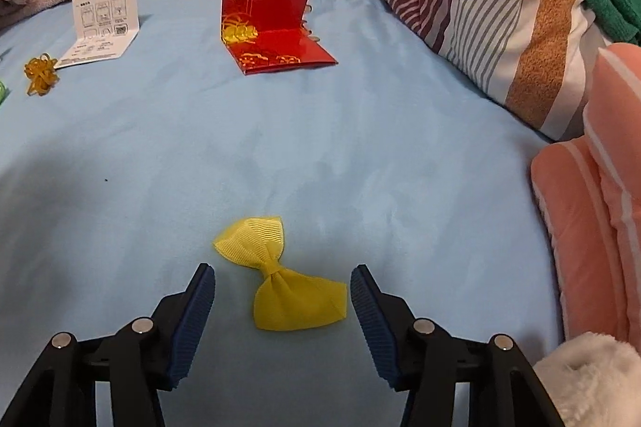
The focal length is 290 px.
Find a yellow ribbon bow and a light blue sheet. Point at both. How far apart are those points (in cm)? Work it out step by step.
Yellow ribbon bow: pixel (291, 299), depth ≈ 12.7 cm
Light blue sheet: pixel (98, 191), depth ≈ 15.0 cm
Gap across the image ≈ 12.6 cm
Depth gap = 15.0 - 12.7 = 2.3 cm
Straight-line distance = √(gap across the image² + depth gap²) = √(12.6² + 2.3²) = 12.8 cm
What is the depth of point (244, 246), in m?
0.138
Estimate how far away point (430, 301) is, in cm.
13.6
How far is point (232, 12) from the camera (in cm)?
22.5
